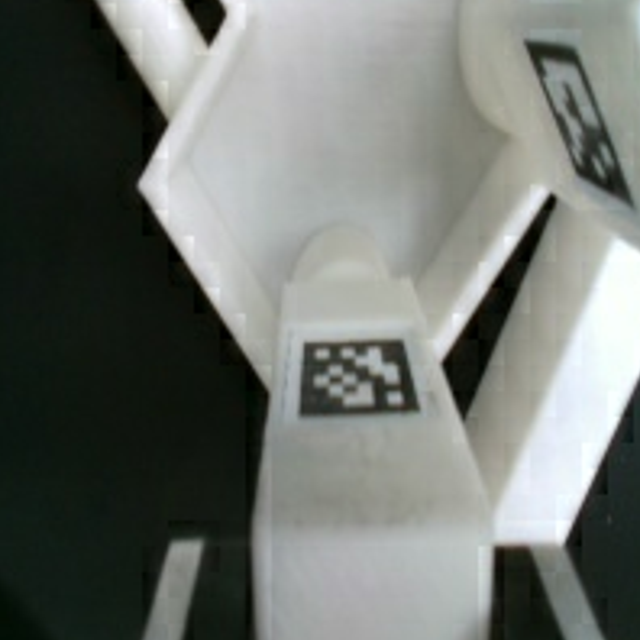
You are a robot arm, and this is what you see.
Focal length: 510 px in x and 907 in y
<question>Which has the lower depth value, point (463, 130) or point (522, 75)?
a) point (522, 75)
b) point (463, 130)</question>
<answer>a) point (522, 75)</answer>
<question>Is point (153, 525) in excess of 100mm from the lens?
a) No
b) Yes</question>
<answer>b) Yes</answer>
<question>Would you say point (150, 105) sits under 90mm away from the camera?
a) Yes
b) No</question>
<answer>b) No</answer>
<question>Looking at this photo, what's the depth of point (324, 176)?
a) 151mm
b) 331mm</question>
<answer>a) 151mm</answer>
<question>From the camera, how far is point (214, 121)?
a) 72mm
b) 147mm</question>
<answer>b) 147mm</answer>
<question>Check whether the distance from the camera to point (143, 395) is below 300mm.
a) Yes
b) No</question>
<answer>a) Yes</answer>
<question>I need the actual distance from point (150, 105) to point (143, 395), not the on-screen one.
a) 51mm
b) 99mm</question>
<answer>a) 51mm</answer>
